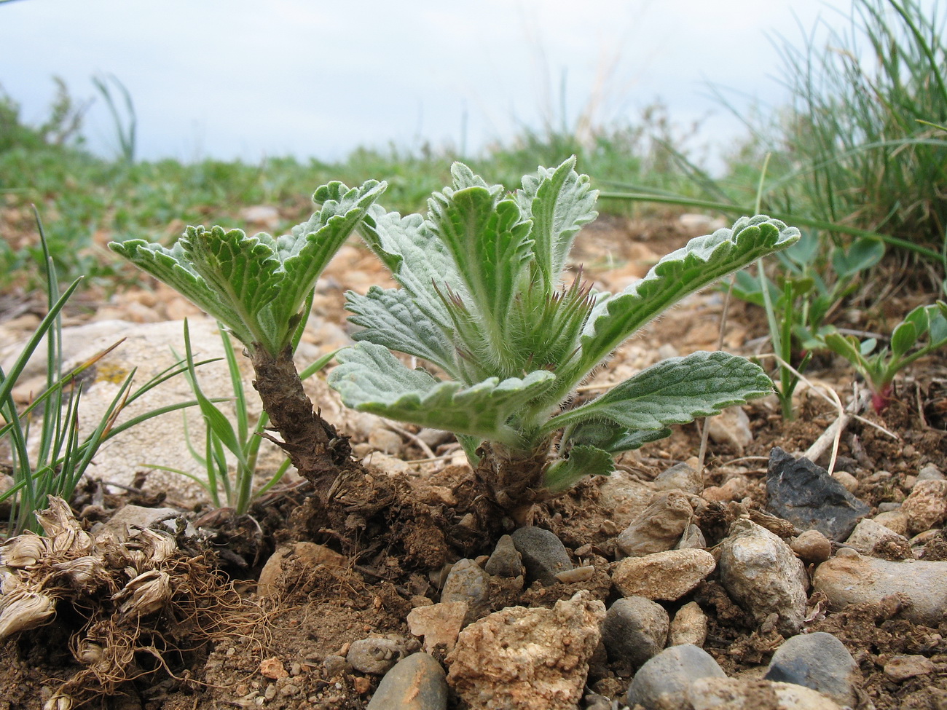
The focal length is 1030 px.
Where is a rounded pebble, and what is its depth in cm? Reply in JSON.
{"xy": [634, 630], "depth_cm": 22.5}
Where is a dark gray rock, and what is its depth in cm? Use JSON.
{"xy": [811, 497], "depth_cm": 27.6}
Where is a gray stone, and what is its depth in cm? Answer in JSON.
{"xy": [763, 574], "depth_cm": 23.4}
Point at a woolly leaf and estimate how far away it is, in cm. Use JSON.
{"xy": [431, 394], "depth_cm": 19.6}
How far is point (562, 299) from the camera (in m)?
0.241
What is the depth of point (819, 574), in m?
0.247
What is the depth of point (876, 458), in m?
0.311
